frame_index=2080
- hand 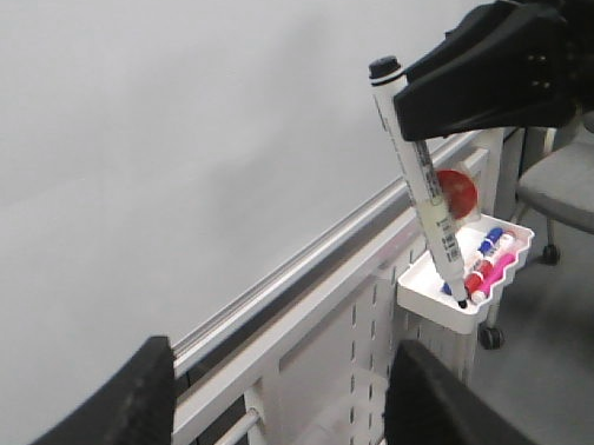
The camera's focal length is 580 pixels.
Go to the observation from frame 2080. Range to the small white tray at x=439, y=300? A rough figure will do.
591 millimetres

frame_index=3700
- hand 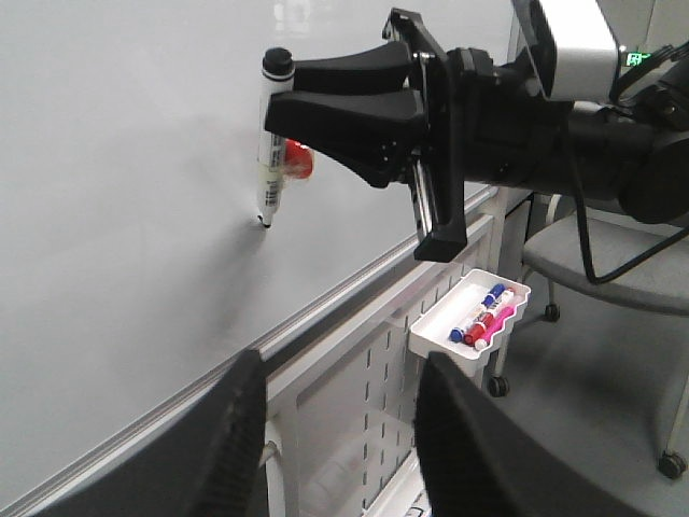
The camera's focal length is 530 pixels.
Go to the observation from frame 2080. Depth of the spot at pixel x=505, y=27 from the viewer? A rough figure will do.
250 millimetres

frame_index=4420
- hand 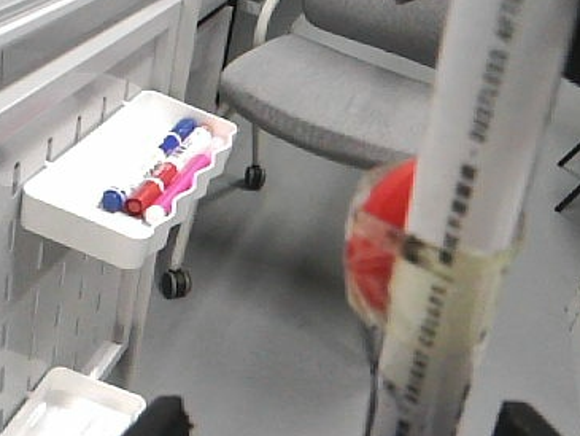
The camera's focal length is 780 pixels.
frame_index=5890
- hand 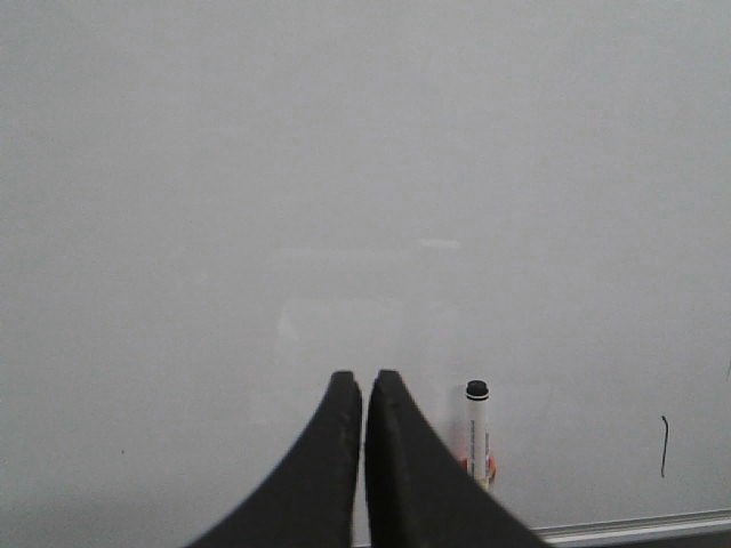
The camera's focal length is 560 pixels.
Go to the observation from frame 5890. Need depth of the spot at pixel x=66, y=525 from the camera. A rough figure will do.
349 millimetres

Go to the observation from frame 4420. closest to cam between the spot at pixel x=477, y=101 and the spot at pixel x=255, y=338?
the spot at pixel x=477, y=101

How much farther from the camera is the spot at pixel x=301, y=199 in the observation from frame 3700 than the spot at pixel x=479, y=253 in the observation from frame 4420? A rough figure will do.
282 millimetres

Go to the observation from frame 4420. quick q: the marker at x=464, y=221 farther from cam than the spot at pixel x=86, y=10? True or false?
false

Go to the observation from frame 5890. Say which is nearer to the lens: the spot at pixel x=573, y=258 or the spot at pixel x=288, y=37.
the spot at pixel x=288, y=37

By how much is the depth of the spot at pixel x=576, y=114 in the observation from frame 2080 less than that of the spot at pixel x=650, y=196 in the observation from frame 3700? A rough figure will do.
49 millimetres

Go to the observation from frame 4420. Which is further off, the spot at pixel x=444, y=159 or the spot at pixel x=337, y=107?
the spot at pixel x=337, y=107

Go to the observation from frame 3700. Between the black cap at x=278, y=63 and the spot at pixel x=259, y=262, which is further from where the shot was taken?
the spot at pixel x=259, y=262

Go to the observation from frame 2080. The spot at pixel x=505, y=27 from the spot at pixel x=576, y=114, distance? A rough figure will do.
48 millimetres

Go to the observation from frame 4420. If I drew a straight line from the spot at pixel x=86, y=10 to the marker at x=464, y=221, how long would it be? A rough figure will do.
450 millimetres

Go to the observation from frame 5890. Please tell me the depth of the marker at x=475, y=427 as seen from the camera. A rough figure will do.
383 millimetres

